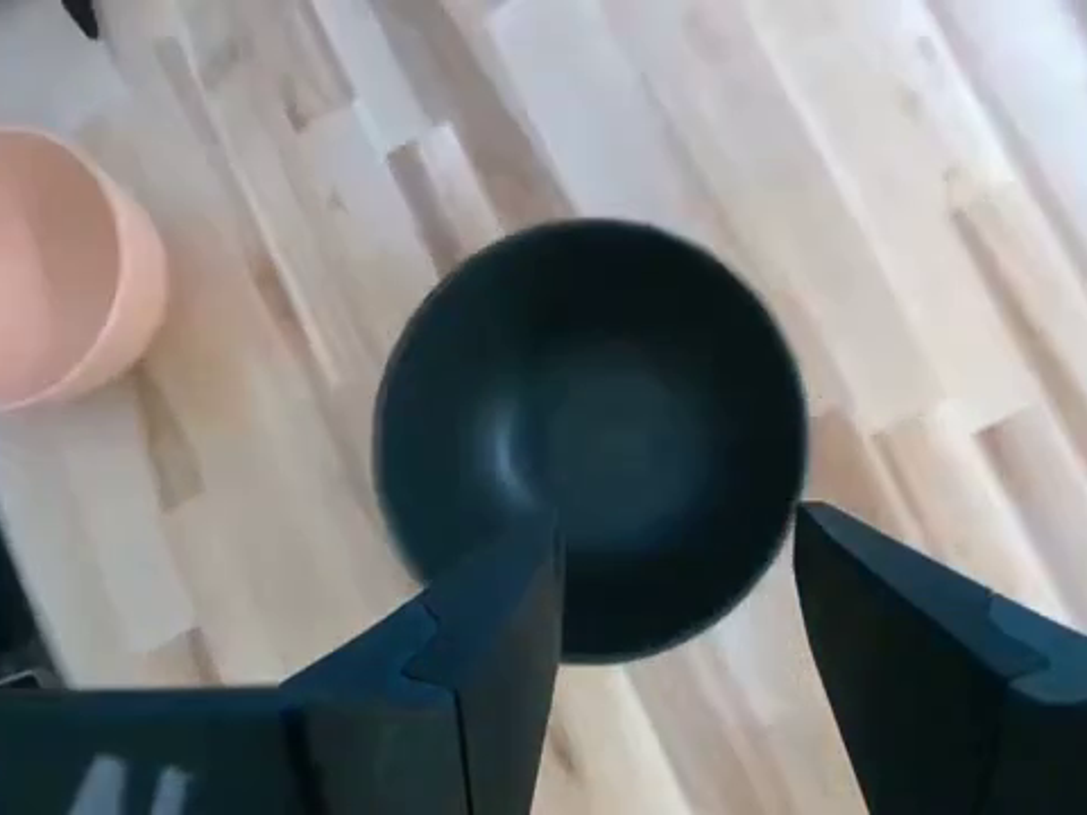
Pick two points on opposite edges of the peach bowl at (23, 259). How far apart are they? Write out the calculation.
Actual size ≈ 14.9 cm
Edges: (23, 130), (23, 406)
Apparent size = 406 - 130 = 276 px
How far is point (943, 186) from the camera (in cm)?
40.2
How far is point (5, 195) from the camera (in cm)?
41.9
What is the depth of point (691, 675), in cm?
40.1
